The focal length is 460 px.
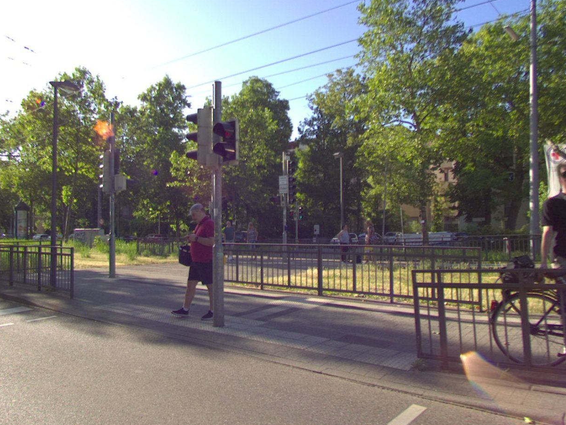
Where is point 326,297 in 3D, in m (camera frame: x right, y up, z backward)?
(0.81, -1.60, -9.01)

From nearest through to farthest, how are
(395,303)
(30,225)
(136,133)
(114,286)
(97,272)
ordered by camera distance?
(395,303) < (114,286) < (97,272) < (136,133) < (30,225)

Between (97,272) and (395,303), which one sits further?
(97,272)

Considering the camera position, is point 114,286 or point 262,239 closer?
point 114,286

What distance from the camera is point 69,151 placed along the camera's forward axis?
31.3 metres

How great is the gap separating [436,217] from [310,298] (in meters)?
71.8

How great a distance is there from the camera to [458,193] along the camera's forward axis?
175ft

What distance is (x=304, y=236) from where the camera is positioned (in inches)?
1914

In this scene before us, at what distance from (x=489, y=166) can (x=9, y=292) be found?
160 feet

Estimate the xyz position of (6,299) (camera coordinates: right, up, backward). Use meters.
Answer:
(-6.05, -1.84, -9.52)

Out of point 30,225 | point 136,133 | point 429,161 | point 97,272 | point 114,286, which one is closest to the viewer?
point 114,286

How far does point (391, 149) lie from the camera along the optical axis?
29.4 m

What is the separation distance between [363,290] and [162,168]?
100ft

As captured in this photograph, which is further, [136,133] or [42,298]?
[136,133]

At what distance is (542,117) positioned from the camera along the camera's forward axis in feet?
82.6

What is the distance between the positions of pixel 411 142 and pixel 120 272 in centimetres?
1791

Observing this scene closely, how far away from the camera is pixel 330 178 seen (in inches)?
2024

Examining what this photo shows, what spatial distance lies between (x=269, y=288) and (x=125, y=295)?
325cm

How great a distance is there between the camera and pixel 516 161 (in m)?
50.3

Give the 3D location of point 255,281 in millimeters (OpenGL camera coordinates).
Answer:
(-651, -1529, -10555)

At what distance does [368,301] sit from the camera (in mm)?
8690

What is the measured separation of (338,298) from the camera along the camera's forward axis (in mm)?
9061

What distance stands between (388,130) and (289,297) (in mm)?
22926
